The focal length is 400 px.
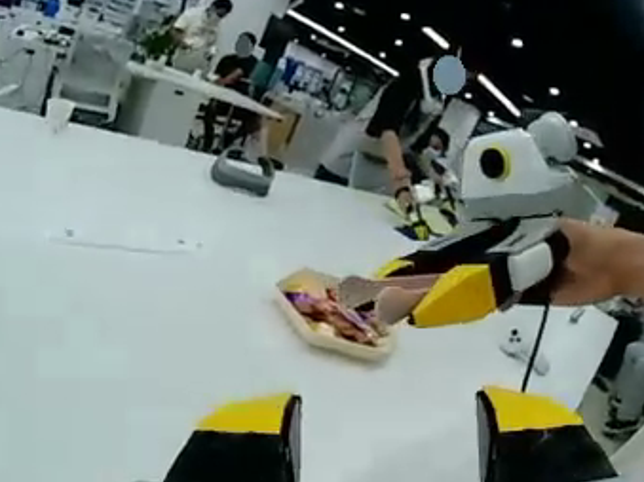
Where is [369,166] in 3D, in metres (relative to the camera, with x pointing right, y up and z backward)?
(0.211, 0.337, -1.783)

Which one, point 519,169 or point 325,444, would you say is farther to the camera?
point 325,444

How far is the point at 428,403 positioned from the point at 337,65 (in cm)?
584.7

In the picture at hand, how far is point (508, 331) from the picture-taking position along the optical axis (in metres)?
0.888

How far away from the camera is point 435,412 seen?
19.71 inches

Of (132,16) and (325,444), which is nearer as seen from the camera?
(325,444)

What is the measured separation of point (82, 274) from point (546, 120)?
21.09 inches

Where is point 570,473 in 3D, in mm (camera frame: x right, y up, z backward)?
(48, -50, -61)

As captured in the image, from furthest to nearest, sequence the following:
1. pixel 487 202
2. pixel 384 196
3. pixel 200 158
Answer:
pixel 384 196 > pixel 200 158 > pixel 487 202

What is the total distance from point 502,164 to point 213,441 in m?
0.252

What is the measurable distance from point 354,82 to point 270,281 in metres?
5.518

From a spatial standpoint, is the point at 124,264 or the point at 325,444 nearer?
the point at 325,444

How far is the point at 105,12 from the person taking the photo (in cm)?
469.8

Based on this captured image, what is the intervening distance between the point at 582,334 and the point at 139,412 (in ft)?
4.105

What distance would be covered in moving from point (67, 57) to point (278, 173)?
1.937 m

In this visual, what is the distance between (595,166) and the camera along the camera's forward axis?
4.758 meters

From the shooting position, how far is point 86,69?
7.255 ft

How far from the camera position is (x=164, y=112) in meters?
2.712

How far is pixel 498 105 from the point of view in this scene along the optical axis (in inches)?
209.94

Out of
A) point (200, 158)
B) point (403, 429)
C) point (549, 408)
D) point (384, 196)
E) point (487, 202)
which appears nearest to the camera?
point (549, 408)

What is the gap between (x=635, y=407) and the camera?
1.886 meters

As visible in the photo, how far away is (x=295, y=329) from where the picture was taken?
57.2 centimetres

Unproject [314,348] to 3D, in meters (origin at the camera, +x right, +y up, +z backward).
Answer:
(-0.013, -0.149, -0.547)
